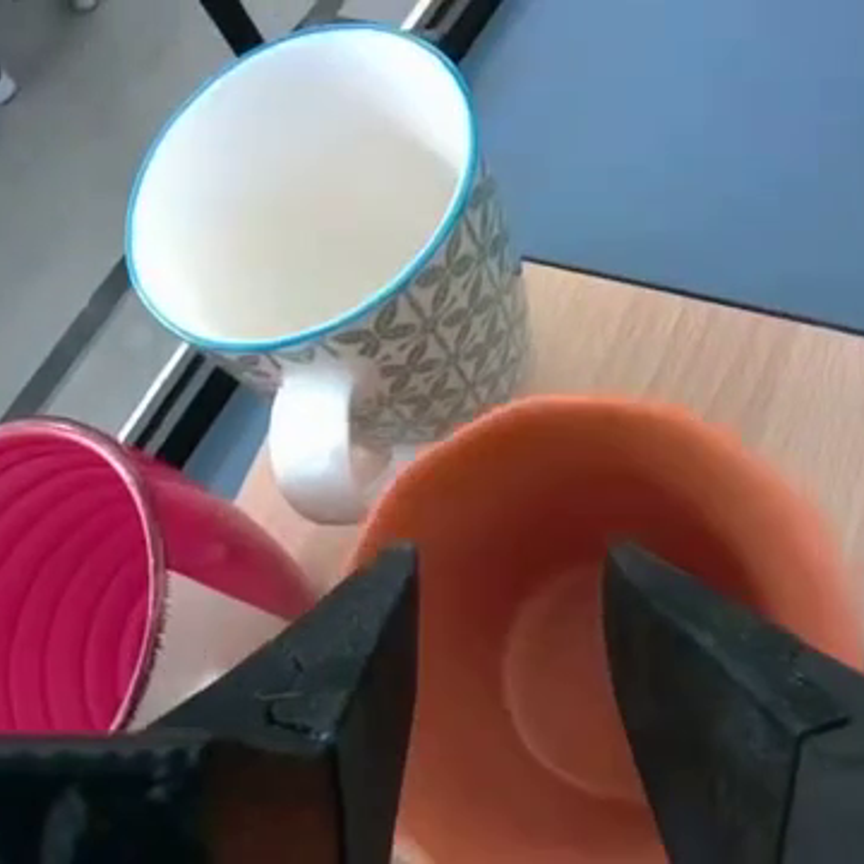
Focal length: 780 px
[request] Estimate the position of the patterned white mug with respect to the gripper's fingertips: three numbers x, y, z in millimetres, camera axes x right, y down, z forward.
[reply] -36, -65, 51
